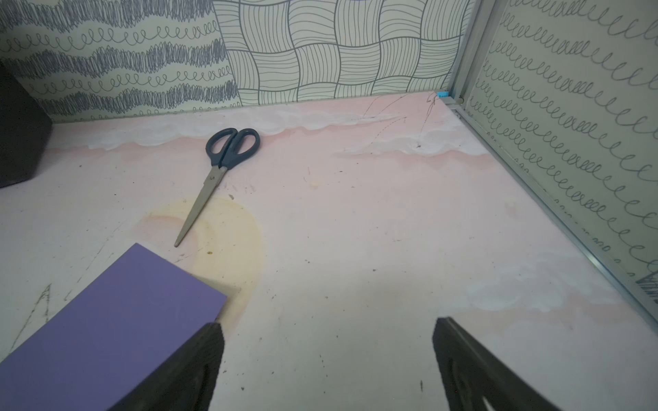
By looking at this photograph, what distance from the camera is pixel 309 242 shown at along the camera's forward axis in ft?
0.69

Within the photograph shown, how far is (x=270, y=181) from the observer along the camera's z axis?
26.5 cm

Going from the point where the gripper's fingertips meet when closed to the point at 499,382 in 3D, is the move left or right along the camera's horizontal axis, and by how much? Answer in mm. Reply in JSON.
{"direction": "right", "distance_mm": 48}

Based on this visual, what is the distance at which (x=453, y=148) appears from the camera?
0.30m

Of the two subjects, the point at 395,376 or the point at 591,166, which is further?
the point at 591,166

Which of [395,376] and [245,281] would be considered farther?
[245,281]

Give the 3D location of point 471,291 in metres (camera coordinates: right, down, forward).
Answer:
(0.113, 0.066, 0.178)

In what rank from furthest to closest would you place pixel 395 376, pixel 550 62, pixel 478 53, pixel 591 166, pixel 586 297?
1. pixel 478 53
2. pixel 550 62
3. pixel 591 166
4. pixel 586 297
5. pixel 395 376

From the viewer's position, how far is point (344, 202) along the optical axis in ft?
0.79

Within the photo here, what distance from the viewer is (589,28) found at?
24.3 centimetres

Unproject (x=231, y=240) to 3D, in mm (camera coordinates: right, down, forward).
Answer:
(-88, 34, 215)

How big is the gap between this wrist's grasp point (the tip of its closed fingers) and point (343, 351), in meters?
0.08

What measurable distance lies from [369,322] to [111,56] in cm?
48.5

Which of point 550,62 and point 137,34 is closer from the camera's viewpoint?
point 550,62

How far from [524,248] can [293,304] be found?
0.20 meters

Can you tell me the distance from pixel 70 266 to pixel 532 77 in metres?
0.56

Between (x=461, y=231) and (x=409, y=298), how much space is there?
3.33 inches

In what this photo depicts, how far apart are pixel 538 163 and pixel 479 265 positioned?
0.734 feet

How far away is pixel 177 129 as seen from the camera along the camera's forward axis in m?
0.34

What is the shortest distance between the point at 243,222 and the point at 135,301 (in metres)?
0.10

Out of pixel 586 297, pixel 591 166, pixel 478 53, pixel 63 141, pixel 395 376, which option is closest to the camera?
pixel 395 376

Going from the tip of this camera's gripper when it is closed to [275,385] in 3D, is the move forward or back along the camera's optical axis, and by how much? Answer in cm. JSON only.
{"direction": "forward", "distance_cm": 4.9}

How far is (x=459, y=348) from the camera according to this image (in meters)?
0.08

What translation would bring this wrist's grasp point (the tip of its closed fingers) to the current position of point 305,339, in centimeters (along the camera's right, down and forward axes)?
(-1.5, 4.0, 6.5)

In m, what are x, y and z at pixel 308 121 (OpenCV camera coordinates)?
(-0.025, -0.112, 0.348)

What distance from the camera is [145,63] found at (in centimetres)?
35.5

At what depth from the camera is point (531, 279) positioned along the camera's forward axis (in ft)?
0.60
